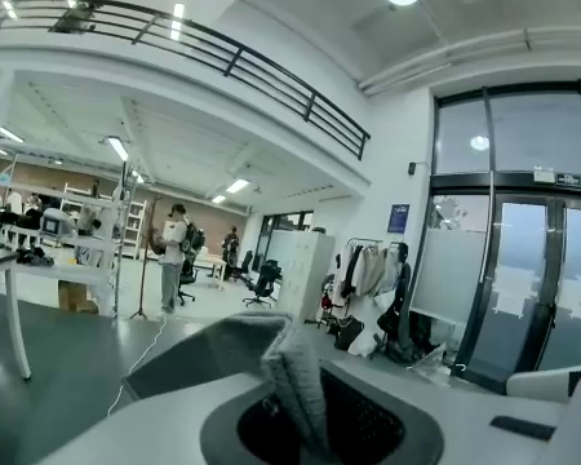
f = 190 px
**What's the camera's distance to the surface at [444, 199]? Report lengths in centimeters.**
254.5 cm.

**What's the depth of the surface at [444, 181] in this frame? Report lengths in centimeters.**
254.6 cm.

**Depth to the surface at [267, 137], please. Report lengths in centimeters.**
244.3 cm.

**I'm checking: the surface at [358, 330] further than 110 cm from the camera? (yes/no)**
Yes.

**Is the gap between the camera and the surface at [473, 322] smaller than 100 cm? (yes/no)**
No.

